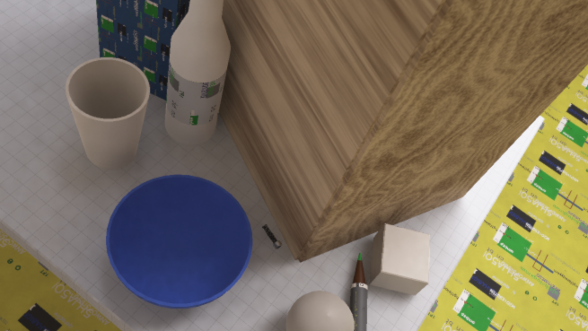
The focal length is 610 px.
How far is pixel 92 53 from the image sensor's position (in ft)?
2.473

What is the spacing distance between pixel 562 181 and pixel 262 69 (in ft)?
4.454

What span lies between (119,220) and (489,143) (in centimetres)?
37.9

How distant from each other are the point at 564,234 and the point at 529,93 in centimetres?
119.8

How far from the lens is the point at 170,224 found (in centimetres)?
65.1

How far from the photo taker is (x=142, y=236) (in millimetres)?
634

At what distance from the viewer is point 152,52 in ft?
2.230

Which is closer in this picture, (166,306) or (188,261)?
(166,306)

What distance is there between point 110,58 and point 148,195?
0.144 m

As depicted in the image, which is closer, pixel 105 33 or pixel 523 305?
pixel 105 33

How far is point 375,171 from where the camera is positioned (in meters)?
0.533

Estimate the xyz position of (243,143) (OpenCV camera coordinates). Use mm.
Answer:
(-58, -26, 703)

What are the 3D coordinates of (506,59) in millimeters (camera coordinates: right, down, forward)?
(158, -79, 459)

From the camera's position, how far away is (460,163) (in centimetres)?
63.3

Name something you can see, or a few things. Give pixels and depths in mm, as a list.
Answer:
- marker (360,323): 627 mm
- bottle (198,59): 596 mm
- cup (109,100): 663 mm
- bowl (179,241): 645 mm

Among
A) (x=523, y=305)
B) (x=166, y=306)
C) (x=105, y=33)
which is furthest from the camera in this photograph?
(x=523, y=305)

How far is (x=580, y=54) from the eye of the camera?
1.720 ft

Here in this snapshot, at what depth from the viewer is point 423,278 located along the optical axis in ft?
2.120
